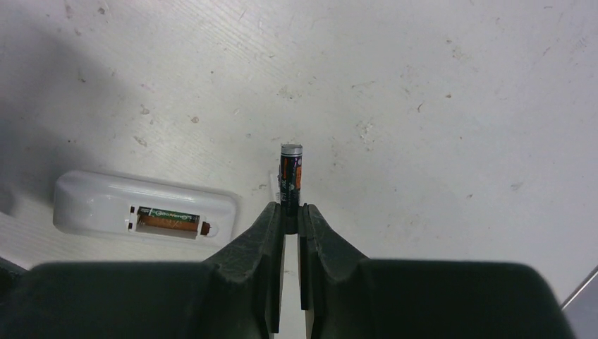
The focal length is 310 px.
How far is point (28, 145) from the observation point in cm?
22.3

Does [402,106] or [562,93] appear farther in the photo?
[562,93]

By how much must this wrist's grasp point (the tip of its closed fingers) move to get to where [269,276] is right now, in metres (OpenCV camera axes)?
(-0.004, 0.012, -0.064)

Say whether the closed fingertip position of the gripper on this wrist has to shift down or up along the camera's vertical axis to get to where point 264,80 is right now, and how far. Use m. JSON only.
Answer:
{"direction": "up", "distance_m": 0.088}

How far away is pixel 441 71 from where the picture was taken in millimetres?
266

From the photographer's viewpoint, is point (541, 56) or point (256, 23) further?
point (541, 56)

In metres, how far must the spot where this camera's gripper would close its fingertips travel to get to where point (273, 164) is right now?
0.116

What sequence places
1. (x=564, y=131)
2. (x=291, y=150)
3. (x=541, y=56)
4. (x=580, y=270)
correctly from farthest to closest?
1. (x=580, y=270)
2. (x=564, y=131)
3. (x=541, y=56)
4. (x=291, y=150)

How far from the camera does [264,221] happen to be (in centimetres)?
11.3

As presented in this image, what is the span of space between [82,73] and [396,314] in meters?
0.261

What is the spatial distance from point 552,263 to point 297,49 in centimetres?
38.4

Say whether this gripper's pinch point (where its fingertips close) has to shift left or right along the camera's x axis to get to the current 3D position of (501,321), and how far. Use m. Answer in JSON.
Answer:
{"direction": "right", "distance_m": 0.023}

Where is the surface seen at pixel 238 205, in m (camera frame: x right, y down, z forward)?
(-0.050, 0.031, 0.267)

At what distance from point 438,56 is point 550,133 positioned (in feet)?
0.502

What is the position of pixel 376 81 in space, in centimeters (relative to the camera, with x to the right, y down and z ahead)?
(6.8, -7.4, 25.8)

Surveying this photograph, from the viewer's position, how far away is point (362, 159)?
0.905 ft

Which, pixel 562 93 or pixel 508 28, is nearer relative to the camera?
pixel 508 28

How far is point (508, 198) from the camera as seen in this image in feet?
1.047

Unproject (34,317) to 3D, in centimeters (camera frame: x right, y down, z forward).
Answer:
(-2.6, 1.5, 3.0)

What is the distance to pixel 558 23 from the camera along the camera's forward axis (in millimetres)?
273

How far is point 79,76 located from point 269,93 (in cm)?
13.7

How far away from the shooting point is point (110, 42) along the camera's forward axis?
214 mm

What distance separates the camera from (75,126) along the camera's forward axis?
8.88 inches

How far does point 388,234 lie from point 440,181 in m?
0.072

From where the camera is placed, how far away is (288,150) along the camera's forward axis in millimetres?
135

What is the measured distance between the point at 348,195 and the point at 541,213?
22.9 cm

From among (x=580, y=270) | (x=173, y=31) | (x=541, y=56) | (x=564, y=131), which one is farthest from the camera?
(x=580, y=270)
